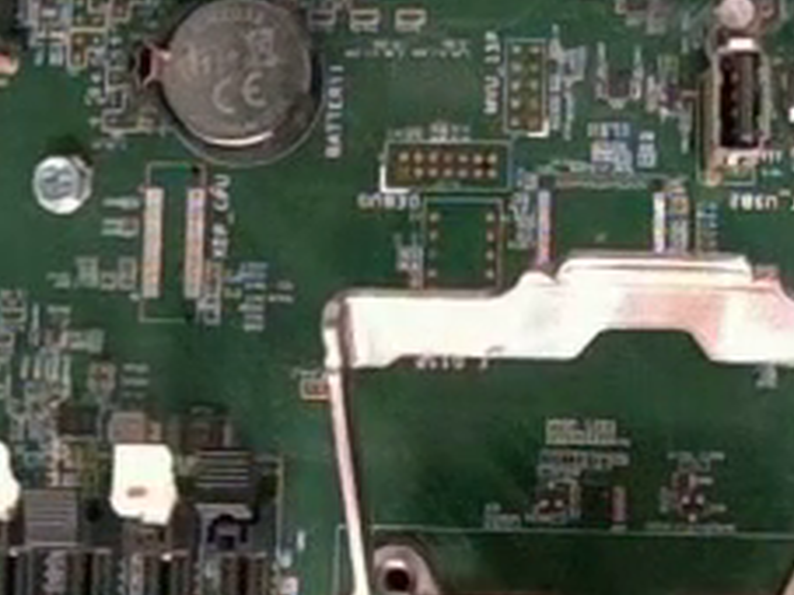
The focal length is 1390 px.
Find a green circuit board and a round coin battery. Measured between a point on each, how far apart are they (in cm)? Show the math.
Green circuit board: pixel (522, 75), depth ≈ 18.6 cm
Round coin battery: pixel (236, 68), depth ≈ 18.2 cm
Gap across the image ≈ 3.8 cm
Depth gap = 18.6 - 18.2 = 0.4 cm
Straight-line distance = sqrt(gap across the image^2 + depth gap^2) = sqrt(3.8^2 + 0.4^2) = 3.8 cm
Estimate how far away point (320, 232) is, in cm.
18.6
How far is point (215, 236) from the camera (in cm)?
18.6
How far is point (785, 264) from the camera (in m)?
0.183
